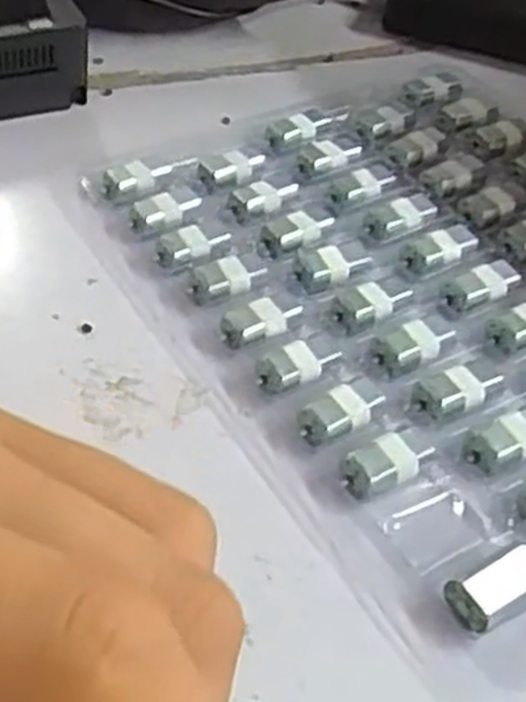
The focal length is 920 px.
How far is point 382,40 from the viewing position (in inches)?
20.36

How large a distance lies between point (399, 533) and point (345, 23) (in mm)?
337

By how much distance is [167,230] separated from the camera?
363mm

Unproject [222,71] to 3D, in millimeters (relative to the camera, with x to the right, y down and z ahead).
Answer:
(-21, -149, 478)

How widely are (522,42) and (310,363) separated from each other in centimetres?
27.7

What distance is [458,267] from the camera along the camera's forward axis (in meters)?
0.373

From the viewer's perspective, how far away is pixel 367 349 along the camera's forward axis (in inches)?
13.40

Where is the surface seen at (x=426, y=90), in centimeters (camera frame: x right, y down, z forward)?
(8.0, -13.1, 46.2)

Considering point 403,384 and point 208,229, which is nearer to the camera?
point 403,384

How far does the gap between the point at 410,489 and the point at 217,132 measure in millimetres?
201

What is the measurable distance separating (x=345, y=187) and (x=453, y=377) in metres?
0.108

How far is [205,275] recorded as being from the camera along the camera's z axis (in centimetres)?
34.9

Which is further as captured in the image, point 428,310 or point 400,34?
point 400,34

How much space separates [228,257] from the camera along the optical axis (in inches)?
13.93

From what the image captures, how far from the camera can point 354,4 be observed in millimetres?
540

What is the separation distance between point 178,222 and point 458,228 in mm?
114

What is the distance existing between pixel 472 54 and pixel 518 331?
222 millimetres

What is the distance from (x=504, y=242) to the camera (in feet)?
1.274

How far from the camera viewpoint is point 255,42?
1.656 feet

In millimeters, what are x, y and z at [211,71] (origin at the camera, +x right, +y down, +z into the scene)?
(-28, -149, 476)

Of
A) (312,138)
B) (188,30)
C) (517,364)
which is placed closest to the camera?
(517,364)

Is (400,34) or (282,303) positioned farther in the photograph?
(400,34)

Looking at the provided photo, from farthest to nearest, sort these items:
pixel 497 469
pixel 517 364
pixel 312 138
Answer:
pixel 312 138, pixel 517 364, pixel 497 469
